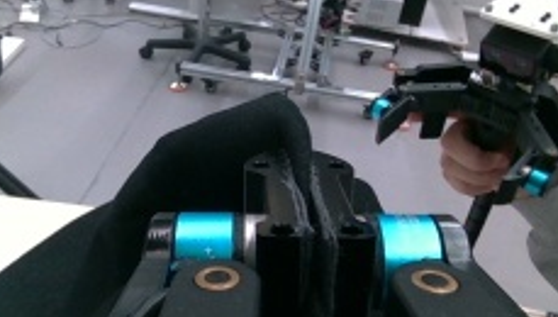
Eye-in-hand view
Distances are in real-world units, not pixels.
Q1. What is the distance between the spot at pixel [81, 28] and the spot at pixel [454, 28], measured point to point? Answer in a sentence.
A1. The distance is about 6.5 ft.

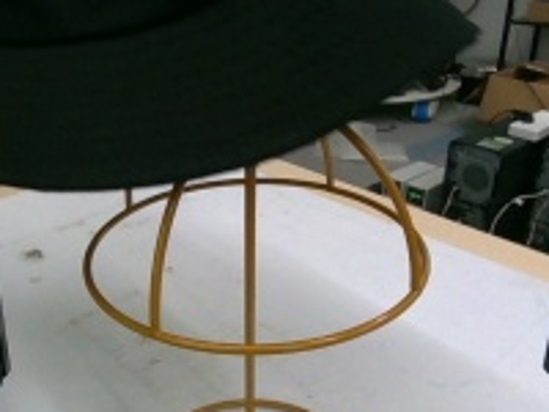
Q2. What is the distance between the spot at pixel [292, 254] and the spot at pixel [37, 372], measured point to point? Answer in a sentence.
A2. The distance is about 0.9 ft.

